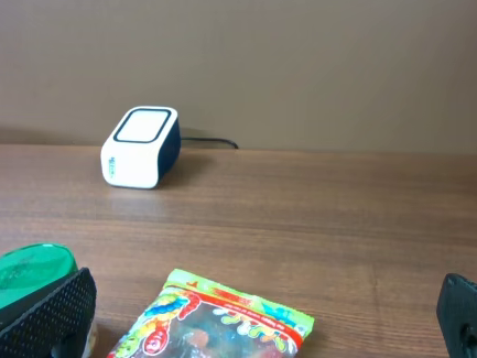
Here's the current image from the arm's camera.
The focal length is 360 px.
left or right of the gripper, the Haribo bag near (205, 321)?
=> Left.
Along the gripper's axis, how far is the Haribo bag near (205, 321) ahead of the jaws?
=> 118 mm.
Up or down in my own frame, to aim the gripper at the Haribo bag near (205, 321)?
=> Down.
